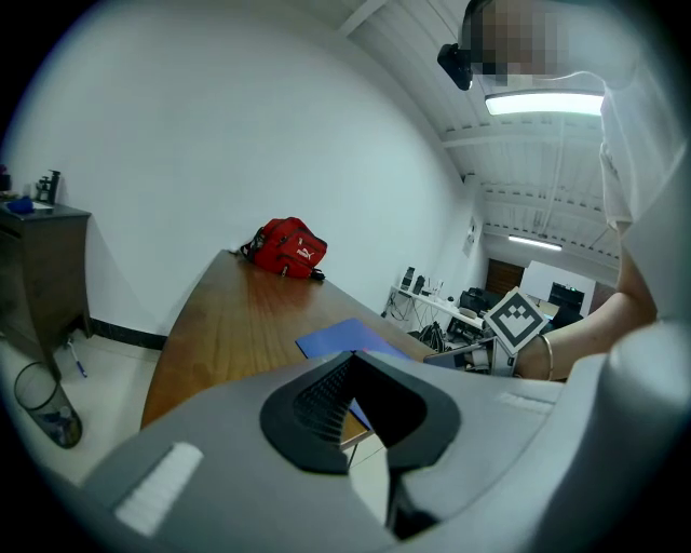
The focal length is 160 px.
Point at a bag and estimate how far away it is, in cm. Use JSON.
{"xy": [284, 246], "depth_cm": 74.3}
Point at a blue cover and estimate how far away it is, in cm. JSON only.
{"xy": [349, 335], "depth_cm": 39.1}
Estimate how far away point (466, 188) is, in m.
2.13
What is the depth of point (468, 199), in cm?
210.3
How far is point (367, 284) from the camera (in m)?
1.48
